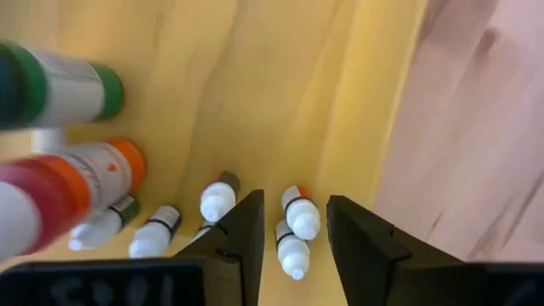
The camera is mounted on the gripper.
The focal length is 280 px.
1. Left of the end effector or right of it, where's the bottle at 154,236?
left
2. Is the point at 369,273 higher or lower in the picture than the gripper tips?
lower
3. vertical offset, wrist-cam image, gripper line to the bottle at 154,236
down: 3.2 centimetres
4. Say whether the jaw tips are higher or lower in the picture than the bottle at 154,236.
higher
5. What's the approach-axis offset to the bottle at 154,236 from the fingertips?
approximately 2.1 centimetres
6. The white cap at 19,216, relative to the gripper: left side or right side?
left
